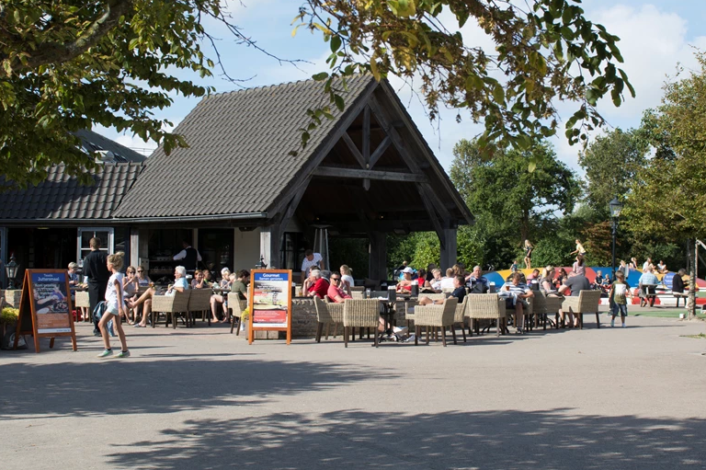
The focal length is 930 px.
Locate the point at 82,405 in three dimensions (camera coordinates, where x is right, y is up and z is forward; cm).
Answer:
(-283, -177, 995)

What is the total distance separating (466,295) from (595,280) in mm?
20198

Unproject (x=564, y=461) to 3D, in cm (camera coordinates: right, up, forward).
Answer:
(164, -174, 723)

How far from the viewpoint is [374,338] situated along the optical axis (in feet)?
58.8

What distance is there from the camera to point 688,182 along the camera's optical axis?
568 inches

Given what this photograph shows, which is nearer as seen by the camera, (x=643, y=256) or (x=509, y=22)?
(x=509, y=22)

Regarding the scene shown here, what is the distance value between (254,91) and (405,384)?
19083mm

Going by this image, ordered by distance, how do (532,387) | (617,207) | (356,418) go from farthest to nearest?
(617,207) → (532,387) → (356,418)

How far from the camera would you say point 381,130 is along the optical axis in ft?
84.6

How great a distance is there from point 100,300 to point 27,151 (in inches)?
317

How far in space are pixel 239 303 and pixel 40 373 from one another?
21.7 feet

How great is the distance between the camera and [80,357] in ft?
47.6

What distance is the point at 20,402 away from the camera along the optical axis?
1015 cm

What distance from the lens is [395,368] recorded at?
1322cm

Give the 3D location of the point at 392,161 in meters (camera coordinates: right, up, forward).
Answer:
(1.16, 2.12, 26.88)

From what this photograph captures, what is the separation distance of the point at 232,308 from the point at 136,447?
11.2m

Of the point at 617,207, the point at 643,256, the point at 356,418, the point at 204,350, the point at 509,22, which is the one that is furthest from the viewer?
the point at 643,256

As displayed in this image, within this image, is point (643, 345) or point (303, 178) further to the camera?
point (303, 178)

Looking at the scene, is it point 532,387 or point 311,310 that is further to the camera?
point 311,310

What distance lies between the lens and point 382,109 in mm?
24583

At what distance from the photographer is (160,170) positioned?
2720 cm

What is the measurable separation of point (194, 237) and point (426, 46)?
74.2 feet

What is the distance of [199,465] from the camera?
7.18m
